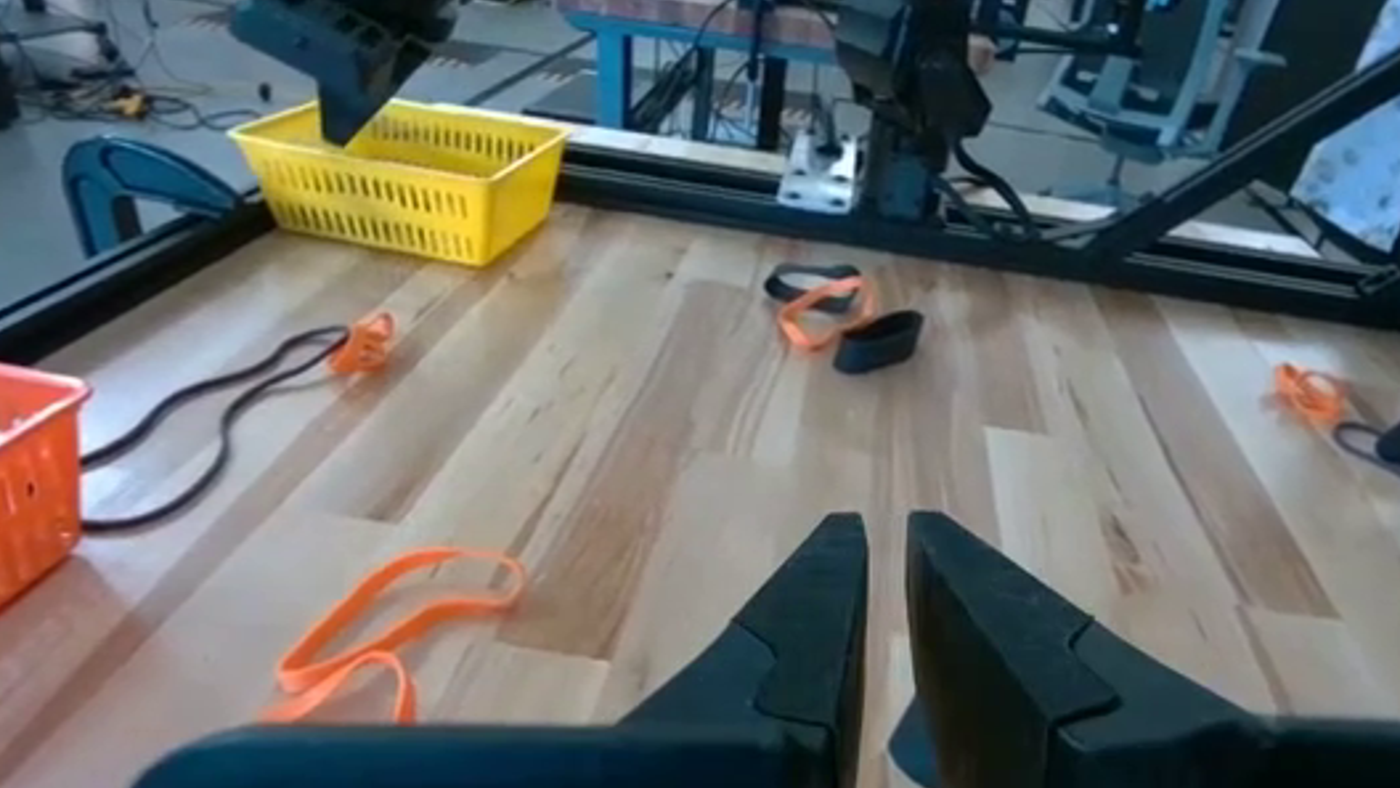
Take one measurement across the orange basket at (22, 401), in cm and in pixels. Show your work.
True size ~ 6.6 cm
Edges: (25, 370), (25, 590)
Apparent size = 590 - 370 = 220 px
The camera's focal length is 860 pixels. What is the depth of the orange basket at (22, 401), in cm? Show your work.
Distance = focal length * true size / apparent size = 860 * 6.6 / 220 = 25.8 cm
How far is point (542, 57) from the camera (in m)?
4.212
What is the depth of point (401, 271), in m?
0.468
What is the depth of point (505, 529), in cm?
31.1
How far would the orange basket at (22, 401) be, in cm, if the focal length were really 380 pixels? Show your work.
Distance = focal length * true size / apparent size = 380 * 6.6 / 220 = 11.4 cm
